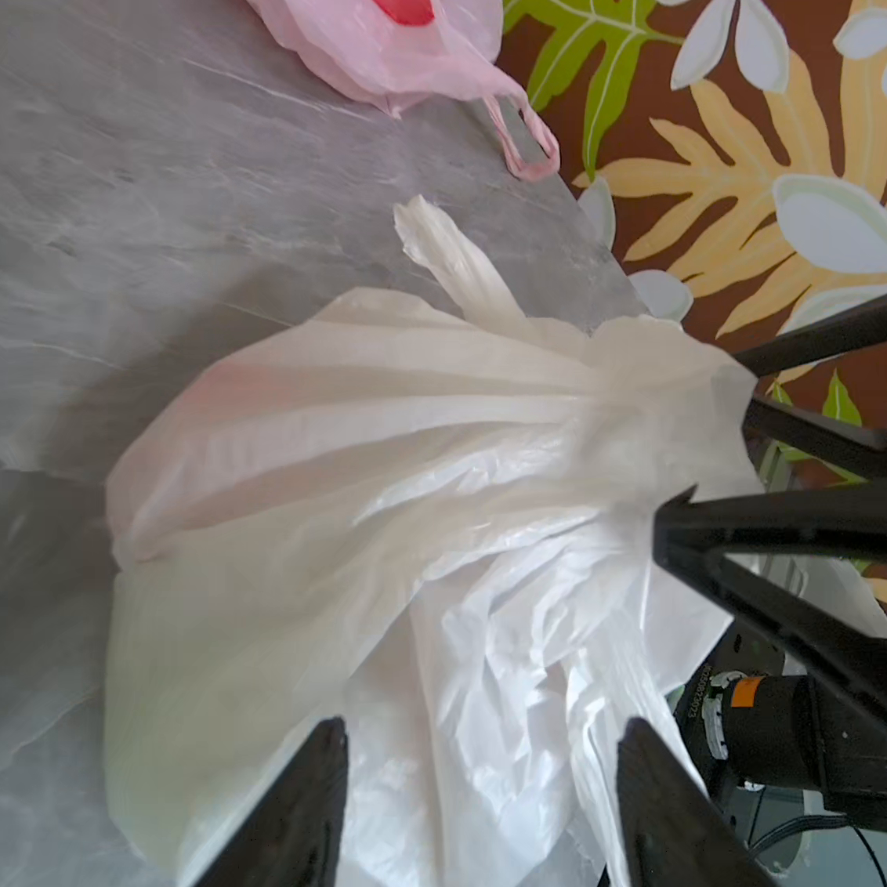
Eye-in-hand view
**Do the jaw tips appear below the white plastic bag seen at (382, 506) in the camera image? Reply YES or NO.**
YES.

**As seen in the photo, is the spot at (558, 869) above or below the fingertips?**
In the photo, the spot at (558, 869) is below the fingertips.

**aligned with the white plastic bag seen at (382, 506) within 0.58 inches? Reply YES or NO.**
NO.

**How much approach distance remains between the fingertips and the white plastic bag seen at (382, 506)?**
Looks like 5.7 centimeters.

